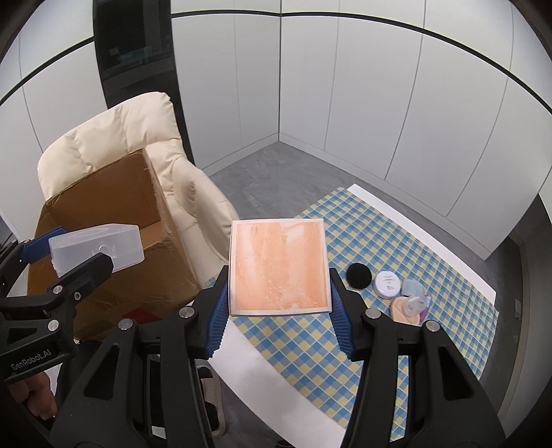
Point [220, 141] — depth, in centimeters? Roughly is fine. 126 cm.
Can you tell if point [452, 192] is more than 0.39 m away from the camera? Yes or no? Yes.
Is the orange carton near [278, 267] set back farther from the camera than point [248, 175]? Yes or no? No.
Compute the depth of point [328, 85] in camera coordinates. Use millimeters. 1087 mm.
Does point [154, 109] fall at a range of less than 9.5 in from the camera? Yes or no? No.
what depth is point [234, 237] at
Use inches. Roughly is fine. 4 in.
